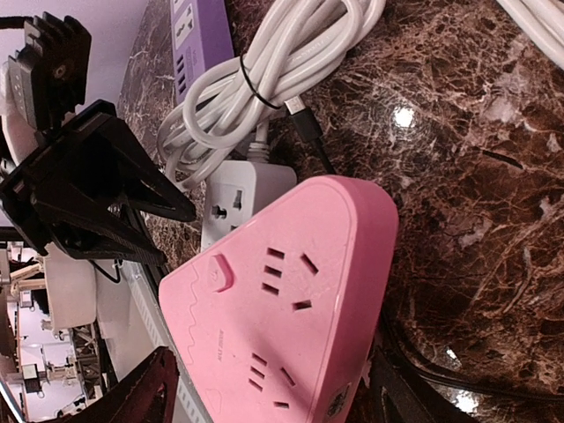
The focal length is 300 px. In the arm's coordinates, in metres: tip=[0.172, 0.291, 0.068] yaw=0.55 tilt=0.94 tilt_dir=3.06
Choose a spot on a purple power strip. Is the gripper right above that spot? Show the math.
Purple power strip: at (203, 44)
Where the gripper would land: (280, 363)
Gap right in the image ≈ -0.109 m
Gap up in the image ≈ 0.185 m
Image right, in the arm's axes = (cos(yaw), sin(yaw)) = (cos(0.55), sin(0.55)) = (0.853, 0.523)
Image up, in the arm's axes = (-sin(yaw), cos(yaw)) = (-0.523, 0.853)
Move = gap right × image right + gap up × image up = -0.109 × (0.853, 0.523) + 0.185 × (-0.523, 0.853) = (-0.190, 0.101) m
New position = tip + move = (0.172, 0.291) + (-0.190, 0.101) = (-0.018, 0.392) m
Distance to move = √((-0.190)² + 0.101²) = 0.215 m
Lined up (within 0.02 m)? 0.215 ≥ 0.02, so no
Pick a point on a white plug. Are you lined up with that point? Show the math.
White plug: at (241, 189)
Where the gripper would land: (280, 363)
Gap right in the image ≈ -0.058 m
Gap up in the image ≈ 0.067 m
Image right, in the arm's axes = (cos(yaw), sin(yaw)) = (cos(0.55), sin(0.55)) = (0.853, 0.523)
Image up, in the arm's axes = (-sin(yaw), cos(yaw)) = (-0.523, 0.853)
Move = gap right × image right + gap up × image up = -0.058 × (0.853, 0.523) + 0.067 × (-0.523, 0.853) = (-0.085, 0.027) m
New position = tip + move = (0.172, 0.291) + (-0.085, 0.027) = (0.087, 0.318) m
Distance to move = √((-0.085)² + 0.027²) = 0.089 m
Lined up (within 0.02 m)? 0.089 ≥ 0.02, so no
